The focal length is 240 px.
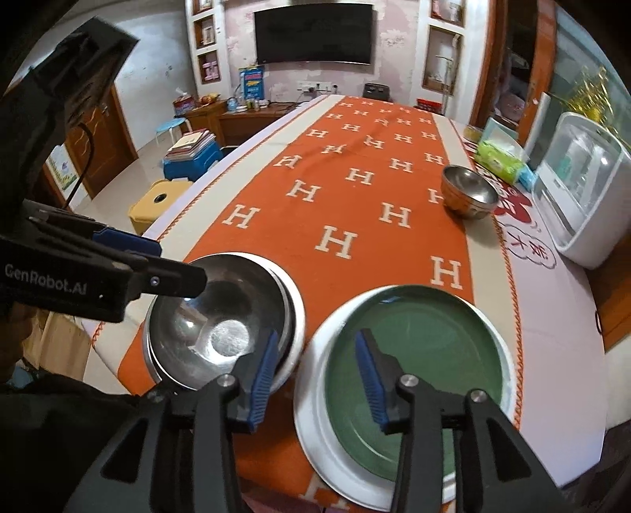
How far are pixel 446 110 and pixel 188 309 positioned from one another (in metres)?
2.275

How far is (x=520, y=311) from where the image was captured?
241 millimetres

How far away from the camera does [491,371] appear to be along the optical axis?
0.577ft

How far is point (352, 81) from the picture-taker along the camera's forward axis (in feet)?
5.526

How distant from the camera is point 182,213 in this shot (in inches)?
14.05

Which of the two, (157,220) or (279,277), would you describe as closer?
(279,277)

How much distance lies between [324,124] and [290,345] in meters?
0.626

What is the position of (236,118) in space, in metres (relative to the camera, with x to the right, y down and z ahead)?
(-0.789, -1.492, 1.935)

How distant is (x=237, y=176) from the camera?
416 mm

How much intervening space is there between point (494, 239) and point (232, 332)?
1.335 feet

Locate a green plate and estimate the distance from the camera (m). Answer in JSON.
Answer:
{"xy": [418, 351], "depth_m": 0.195}

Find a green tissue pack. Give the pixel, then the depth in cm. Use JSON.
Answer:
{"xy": [501, 162], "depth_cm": 43.4}

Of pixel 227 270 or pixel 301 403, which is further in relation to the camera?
pixel 227 270

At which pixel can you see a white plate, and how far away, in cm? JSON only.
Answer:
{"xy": [312, 418], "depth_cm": 17.0}

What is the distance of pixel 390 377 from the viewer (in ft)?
0.272

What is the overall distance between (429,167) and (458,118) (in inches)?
70.65

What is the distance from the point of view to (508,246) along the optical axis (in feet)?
1.031

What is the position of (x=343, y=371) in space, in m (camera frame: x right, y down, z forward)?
(0.021, 0.078, 0.176)

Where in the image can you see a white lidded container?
[584,205]

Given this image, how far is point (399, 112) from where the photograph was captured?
719mm

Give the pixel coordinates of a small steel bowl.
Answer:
[469,193]

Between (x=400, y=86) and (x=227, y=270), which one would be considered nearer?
(x=227, y=270)
